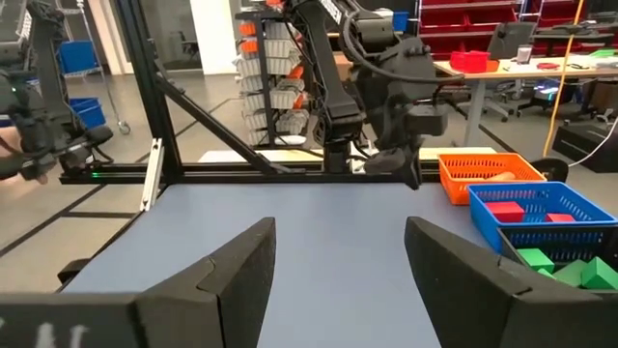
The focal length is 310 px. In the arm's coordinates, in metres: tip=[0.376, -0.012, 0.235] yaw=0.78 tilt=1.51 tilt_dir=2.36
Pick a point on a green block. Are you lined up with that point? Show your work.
Green block: at (533, 255)
Spot straight below the gripper: below the picture
Offset right in the picture ≈ 0.253 m
Offset up in the picture ≈ 0.219 m
Picture right, in the arm's axes = (cos(yaw), sin(yaw)) = (cos(0.78), sin(0.78)) = (0.711, 0.703)
Picture up, in the arm's axes = (-sin(yaw), cos(yaw)) = (-0.703, 0.711)
Move = offset right × picture right + offset up × picture up = 0.253 × (0.711, 0.703) + 0.219 × (-0.703, 0.711) = (0.026, 0.334) m
Target = tip + move = (0.376, -0.012) + (0.026, 0.334) = (0.402, 0.322) m
Distance to move = √(0.026² + 0.334²) = 0.335 m
Lined up (within 0.02 m)? 0.335 ≥ 0.02, so no
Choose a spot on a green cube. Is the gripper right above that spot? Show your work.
Green cube: at (570, 275)
Spot straight below the gripper: below the picture
Offset right in the picture ≈ 0.293 m
Offset up in the picture ≈ 0.205 m
Picture right, in the arm's axes = (cos(yaw), sin(yaw)) = (cos(0.78), sin(0.78)) = (0.711, 0.703)
Picture up, in the arm's axes = (-sin(yaw), cos(yaw)) = (-0.703, 0.711)
Move = offset right × picture right + offset up × picture up = 0.293 × (0.711, 0.703) + 0.205 × (-0.703, 0.711) = (0.064, 0.352) m
Target = tip + move = (0.376, -0.012) + (0.064, 0.352) = (0.440, 0.340) m
Distance to move = √(0.064² + 0.352²) = 0.358 m
Lined up (within 0.02 m)? 0.358 ≥ 0.02, so no
